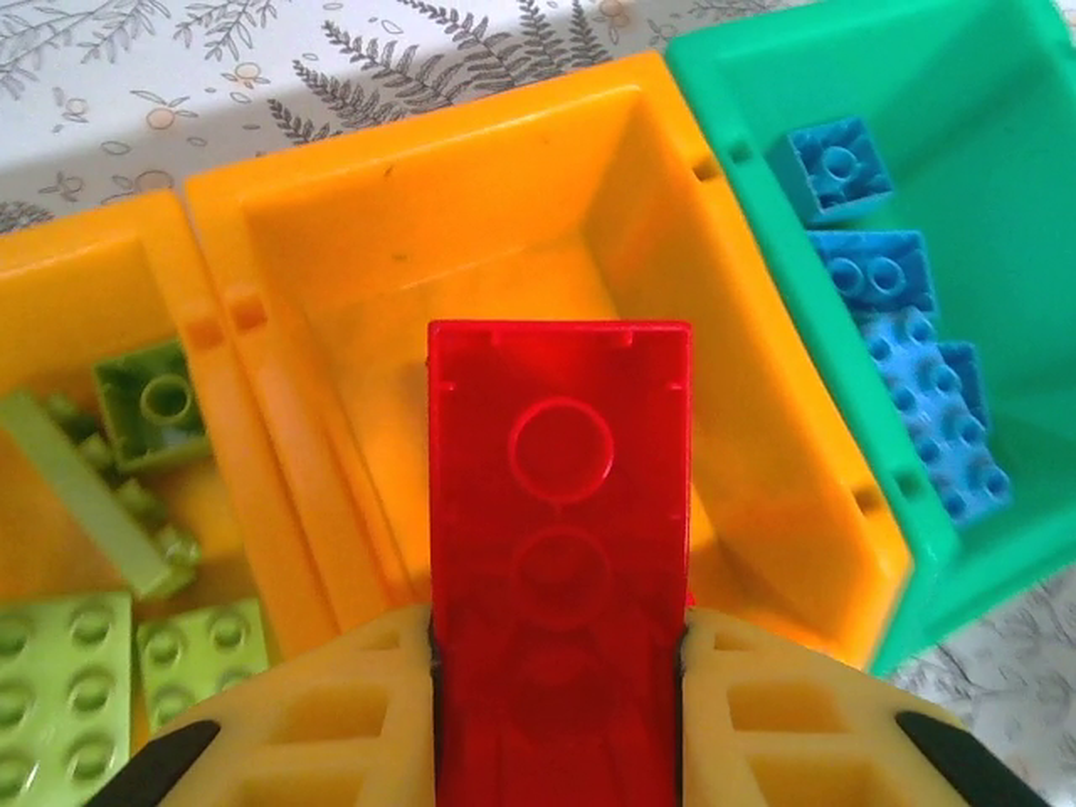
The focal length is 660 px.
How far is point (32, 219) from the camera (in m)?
0.209
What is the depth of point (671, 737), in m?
0.080
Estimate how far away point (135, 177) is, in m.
0.217
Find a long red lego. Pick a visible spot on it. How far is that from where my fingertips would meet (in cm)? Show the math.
Where the fingertips would meet: at (556, 644), depth ≈ 9.4 cm
Long red lego: at (562, 419), depth ≈ 7.9 cm
Ahead = object depth - fingertip depth = 7.9 - 9.4 = -1.5 cm
Right of the fingertips ≈ 0.0 cm
Down from the fingertips ≈ -3.3 cm
Total distance = sqrt(ahead^2 + right^2 + down^2) = sqrt((-1.5)^2 + 0.0^2 + (-3.3)^2) = 3.6 cm
